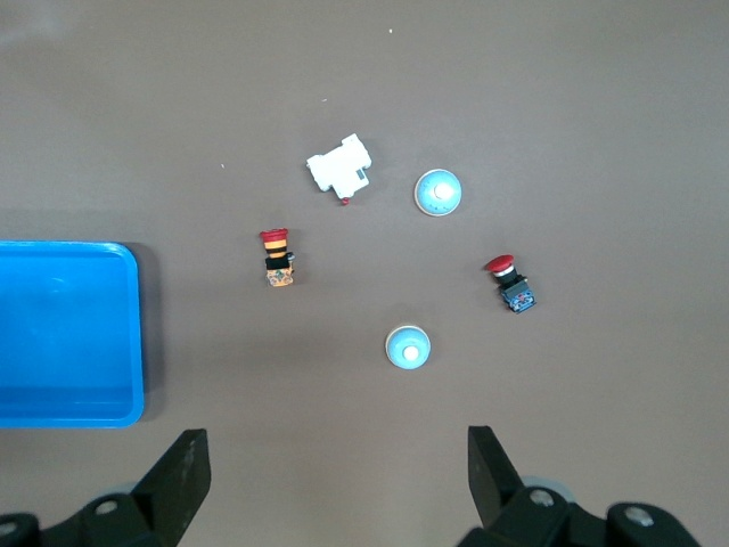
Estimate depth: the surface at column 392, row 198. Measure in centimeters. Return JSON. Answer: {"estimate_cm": 61.9}
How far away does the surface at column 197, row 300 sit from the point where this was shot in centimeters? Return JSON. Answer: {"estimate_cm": 63.1}
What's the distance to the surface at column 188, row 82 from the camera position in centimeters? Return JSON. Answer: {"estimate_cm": 59.5}
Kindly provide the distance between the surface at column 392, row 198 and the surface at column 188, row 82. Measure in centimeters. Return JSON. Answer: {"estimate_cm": 31.9}
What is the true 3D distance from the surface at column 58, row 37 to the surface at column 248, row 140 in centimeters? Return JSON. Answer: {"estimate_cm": 28.4}
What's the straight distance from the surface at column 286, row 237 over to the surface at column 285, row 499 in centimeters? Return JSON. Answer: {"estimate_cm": 40.1}
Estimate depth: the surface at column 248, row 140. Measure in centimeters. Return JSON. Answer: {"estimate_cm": 60.5}
